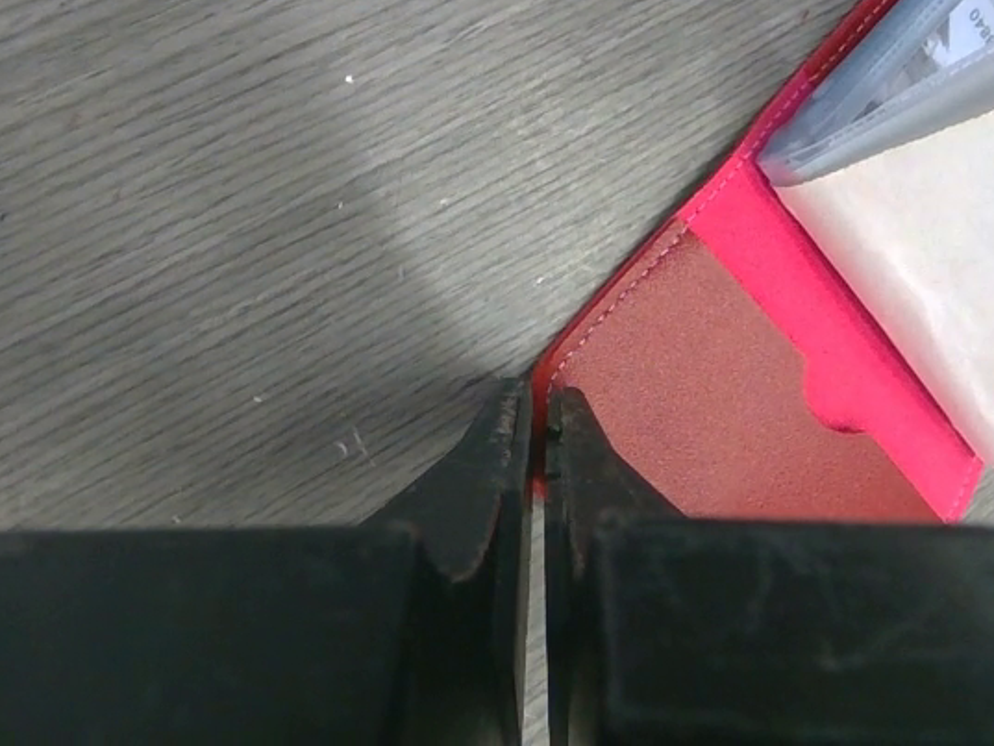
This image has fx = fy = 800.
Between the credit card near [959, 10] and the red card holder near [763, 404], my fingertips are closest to the red card holder.
